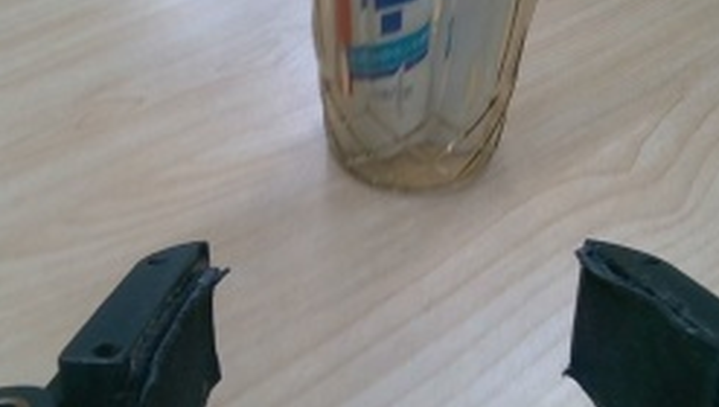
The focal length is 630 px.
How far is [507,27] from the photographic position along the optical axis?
203 millimetres

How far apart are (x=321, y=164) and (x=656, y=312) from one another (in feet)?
0.615

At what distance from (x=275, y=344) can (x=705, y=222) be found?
16.4 centimetres

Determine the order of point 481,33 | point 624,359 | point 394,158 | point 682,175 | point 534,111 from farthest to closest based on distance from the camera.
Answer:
point 534,111
point 682,175
point 394,158
point 481,33
point 624,359

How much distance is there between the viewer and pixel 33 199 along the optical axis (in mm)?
246

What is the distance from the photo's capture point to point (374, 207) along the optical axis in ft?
0.799

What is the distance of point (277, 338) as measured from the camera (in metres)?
0.205

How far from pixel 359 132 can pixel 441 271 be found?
0.057 metres

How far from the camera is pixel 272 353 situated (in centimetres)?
20.1

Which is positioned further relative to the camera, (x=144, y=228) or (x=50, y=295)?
(x=144, y=228)

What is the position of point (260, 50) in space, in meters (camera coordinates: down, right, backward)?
(-0.074, -0.049, -0.312)

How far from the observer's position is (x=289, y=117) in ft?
0.913

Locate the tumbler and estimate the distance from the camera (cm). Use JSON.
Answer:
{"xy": [426, 62], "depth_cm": 20.3}

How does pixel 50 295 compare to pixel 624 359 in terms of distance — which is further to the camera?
pixel 50 295

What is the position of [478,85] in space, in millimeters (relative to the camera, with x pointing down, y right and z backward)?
(-38, 39, -212)

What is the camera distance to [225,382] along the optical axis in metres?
0.194

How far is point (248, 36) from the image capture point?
32.0cm

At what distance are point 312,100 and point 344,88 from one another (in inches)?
2.71
